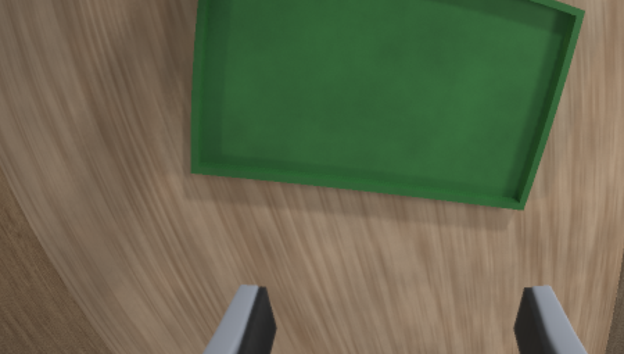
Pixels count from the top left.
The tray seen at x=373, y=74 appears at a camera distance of 274 mm.
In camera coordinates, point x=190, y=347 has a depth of 384 mm.
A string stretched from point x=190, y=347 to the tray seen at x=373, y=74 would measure 292 mm.
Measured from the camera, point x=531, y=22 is 251 mm away.
